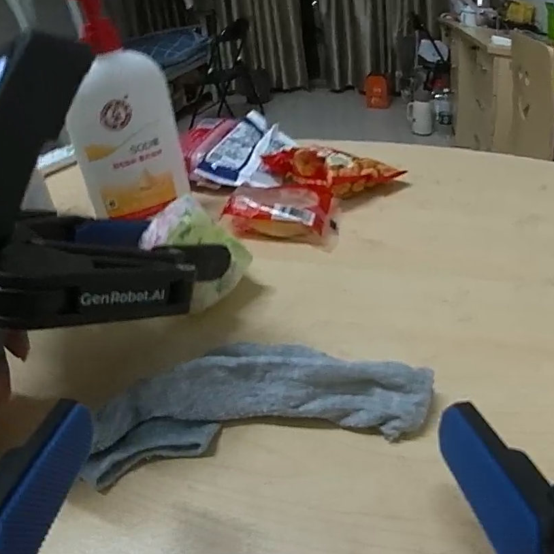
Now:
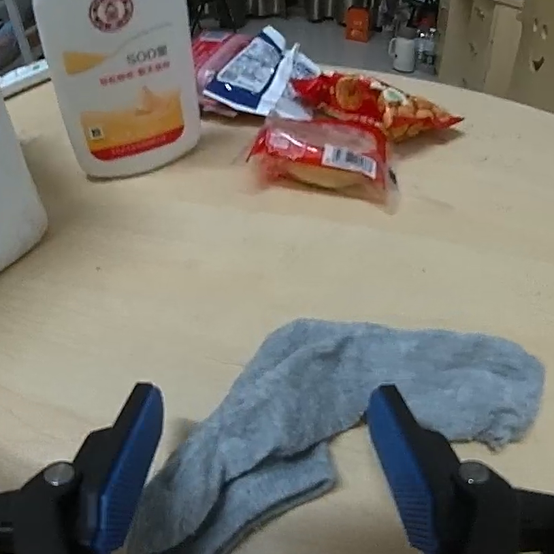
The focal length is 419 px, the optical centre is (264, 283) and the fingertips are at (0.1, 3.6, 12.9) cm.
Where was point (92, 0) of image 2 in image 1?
[102, 107]
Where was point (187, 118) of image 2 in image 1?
[179, 192]
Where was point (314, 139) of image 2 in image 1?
[267, 200]
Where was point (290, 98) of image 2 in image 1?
[263, 171]
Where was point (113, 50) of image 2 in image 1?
[120, 143]
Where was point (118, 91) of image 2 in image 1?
[126, 173]
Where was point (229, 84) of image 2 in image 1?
[215, 163]
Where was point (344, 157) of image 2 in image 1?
[287, 212]
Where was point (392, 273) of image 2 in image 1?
[319, 296]
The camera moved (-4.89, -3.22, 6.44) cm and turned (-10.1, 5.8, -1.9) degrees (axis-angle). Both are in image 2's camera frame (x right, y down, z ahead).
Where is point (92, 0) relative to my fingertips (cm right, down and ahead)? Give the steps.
Same point in image 1: (102, 107)
Lens distortion: too large to triangulate
Estimated depth ≈ 15.2 cm
Right of the camera ≈ -8.1 cm
Down from the camera ≈ -13.4 cm
From the fingertips = (right, down, depth) - fingertips = (-8.1, -13.4, 15.2) - (0.1, 3.6, 12.9) = (-8.2, -17.0, 2.3) cm
Between the fingers? no
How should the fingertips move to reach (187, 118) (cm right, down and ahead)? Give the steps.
Same point in image 1: (179, 192)
Lens distortion: large, but it has little effect on this depth
Corrected for the turn = (179, 192) rotated by (10.1, -5.8, 1.9) degrees = (132, 103)
Disparity in x = 132 - 187 = -55 px
Pixels from centre = 132 - 264 = -132 px
Depth = (focal length * move right - pixels from centre * move ahead) / disparity = (419 * (-4.89) - (-132) * 6.44) / (-55) = (-2048.91 - (-850.08)) / (-55) = -1198.83 / (-55) = 21.8 cm
Right of the camera ≈ -4.3 cm
Down from the camera ≈ -9.2 cm
From the fingertips = (right, down, depth) - fingertips = (-4.3, -9.2, 21.8) - (0.1, 3.6, 12.9) = (-4.4, -12.8, 8.9) cm
Between the fingers? no
